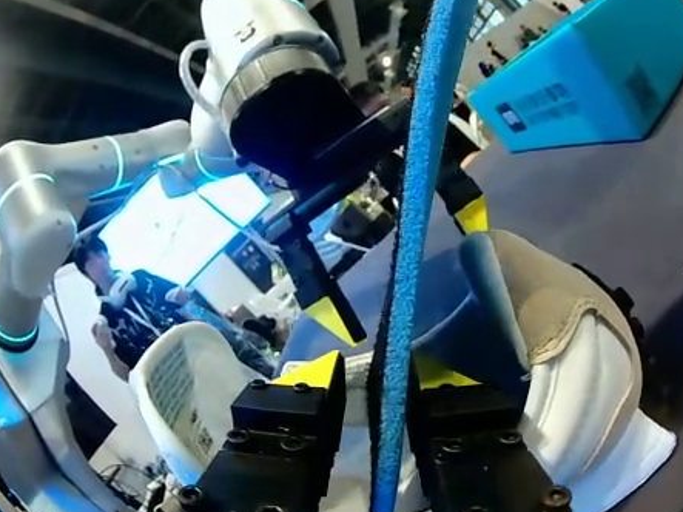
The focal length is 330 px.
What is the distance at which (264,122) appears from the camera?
0.519 ft

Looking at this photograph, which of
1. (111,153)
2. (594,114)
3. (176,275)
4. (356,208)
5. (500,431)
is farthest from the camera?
(356,208)

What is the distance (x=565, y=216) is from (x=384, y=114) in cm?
21.4

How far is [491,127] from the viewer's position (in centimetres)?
53.6

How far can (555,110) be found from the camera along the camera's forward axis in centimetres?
32.2

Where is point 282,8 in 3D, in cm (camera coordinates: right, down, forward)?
(-5.4, -19.9, 20.6)

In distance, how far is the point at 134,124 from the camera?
16.459ft

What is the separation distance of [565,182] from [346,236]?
2.364 m

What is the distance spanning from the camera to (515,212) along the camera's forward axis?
1.182 ft

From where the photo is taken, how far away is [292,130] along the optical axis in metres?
0.171

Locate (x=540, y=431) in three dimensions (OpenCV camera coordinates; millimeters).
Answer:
(52, 50, 67)

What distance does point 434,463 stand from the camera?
0.063m

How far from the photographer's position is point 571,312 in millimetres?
76

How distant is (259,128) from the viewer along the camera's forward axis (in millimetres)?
160

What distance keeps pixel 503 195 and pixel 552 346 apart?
418 mm

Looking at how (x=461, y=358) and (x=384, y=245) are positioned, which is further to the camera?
(x=384, y=245)

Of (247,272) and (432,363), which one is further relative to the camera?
(247,272)

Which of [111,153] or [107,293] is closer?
[111,153]

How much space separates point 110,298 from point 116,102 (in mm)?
5010

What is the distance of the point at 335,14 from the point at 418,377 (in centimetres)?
775.7

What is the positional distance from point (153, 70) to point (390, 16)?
17.797 feet

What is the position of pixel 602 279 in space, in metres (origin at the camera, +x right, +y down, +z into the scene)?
(0.175, 0.020, 0.168)

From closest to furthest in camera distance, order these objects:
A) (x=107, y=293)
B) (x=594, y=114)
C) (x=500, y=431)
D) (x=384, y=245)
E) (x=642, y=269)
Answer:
(x=500, y=431), (x=642, y=269), (x=594, y=114), (x=384, y=245), (x=107, y=293)
